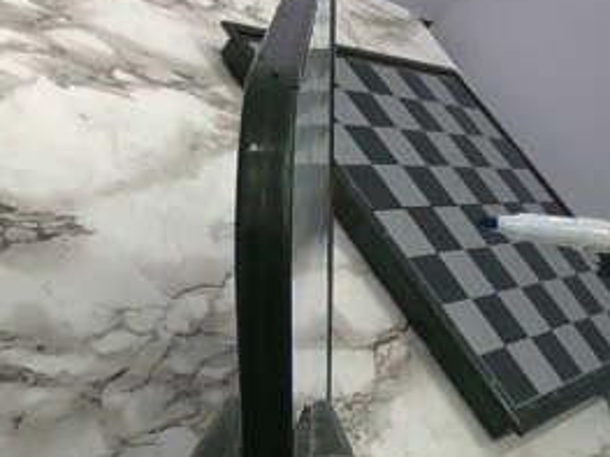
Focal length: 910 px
(1) Along the viewing direction, how far away is the point at (587, 244)?
[A] 5.2 inches
[B] 11.1 inches
Solution: B
(2) Which is the closer of the two, the point at (110, 247) or the point at (453, 226)?
[A] the point at (453, 226)
[B] the point at (110, 247)
Solution: B
(3) From this vantage point, how far off is the point at (418, 38)?
[A] 21.6 inches
[B] 35.9 inches
Solution: B
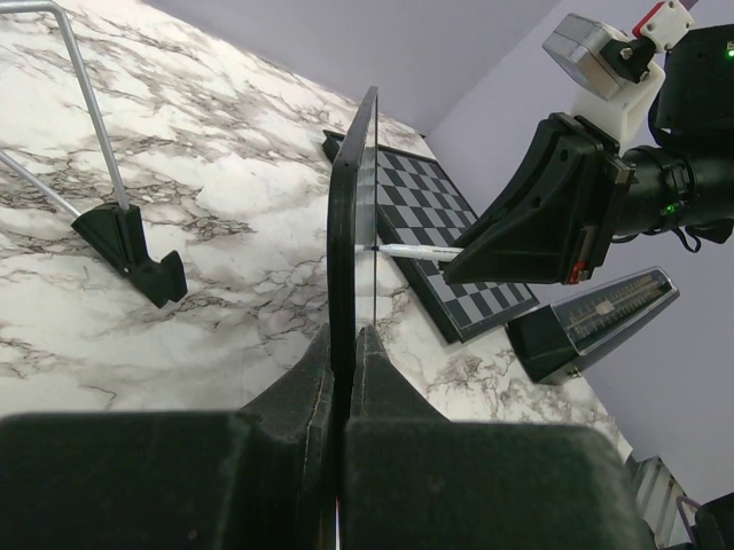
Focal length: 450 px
(4) Along the viewing direction, how far away is the point at (132, 138)?
[A] 10.0 inches
[B] 7.1 inches
[C] 20.3 inches
[D] 14.3 inches
Solution: D
(5) Which is the closer of the two, the point at (492, 354) or the point at (187, 347)?
[A] the point at (492, 354)
[B] the point at (187, 347)
Solution: B
(6) From this vantage point, how far off is the point at (467, 40)?
[A] 7.1 inches
[B] 14.9 inches
[C] 31.4 inches
Solution: C
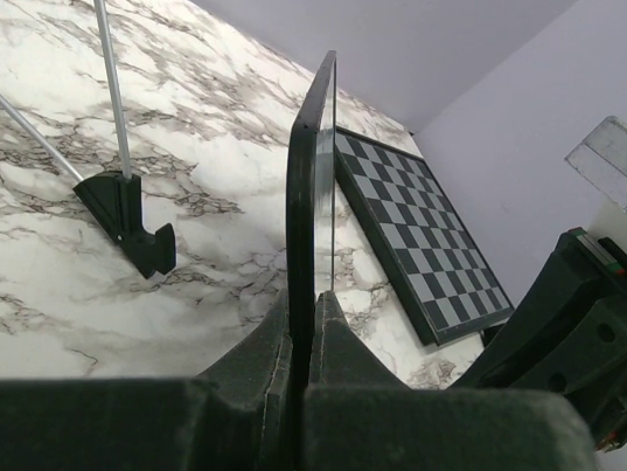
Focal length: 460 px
(7) Along the viewing direction, how far away is the point at (440, 233)?
[A] 8.8 inches
[B] 26.6 inches
[C] 15.3 inches
Solution: B
(8) Which is the closer of the two, the point at (223, 198) or the point at (50, 131)?
[A] the point at (50, 131)
[B] the point at (223, 198)
Solution: A
(9) From this vantage point, how far off is the point at (283, 46)?
[A] 27.2 inches
[B] 57.0 inches
Solution: A
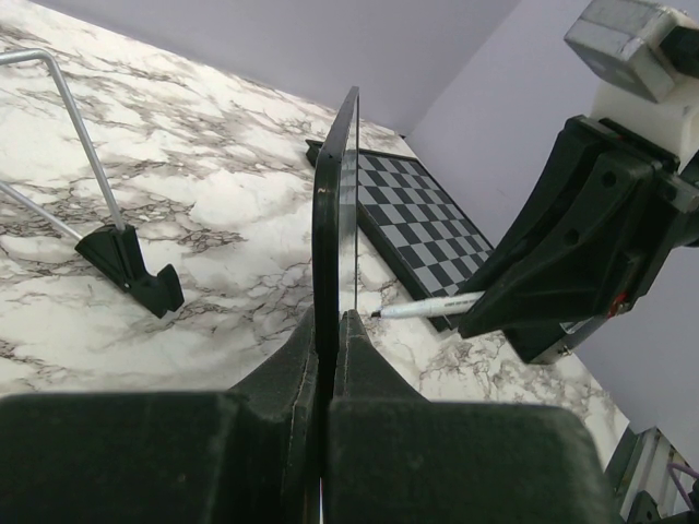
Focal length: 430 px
(10) Along the viewing direction, how far away is the point at (449, 155)?
[A] 4.3 inches
[B] 17.8 inches
[C] 8.7 inches
[D] 36.3 inches
Solution: D
(11) Which is the closer of the two, the point at (256, 59) or the point at (613, 235)?
[A] the point at (256, 59)
[B] the point at (613, 235)
Solution: B
(12) From this vantage point, how far off is the point at (212, 246)?
[A] 22.4 inches
[B] 34.3 inches
[C] 14.7 inches
Solution: C
